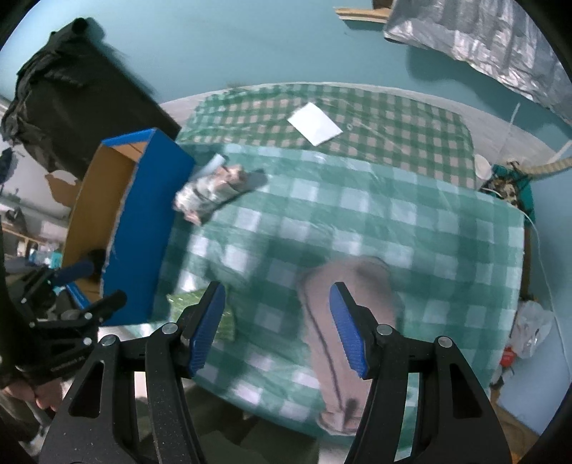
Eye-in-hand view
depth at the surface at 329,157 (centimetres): 30
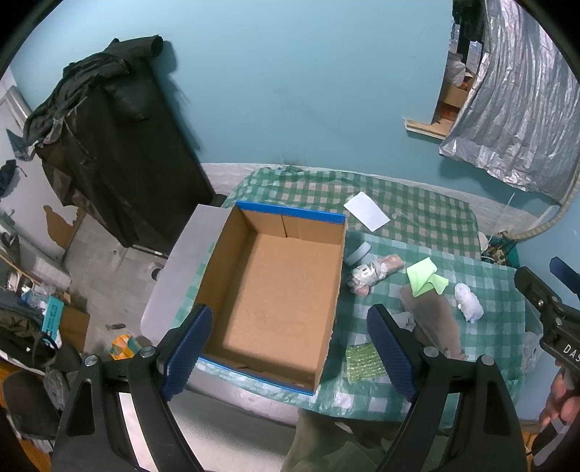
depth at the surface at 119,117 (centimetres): 55
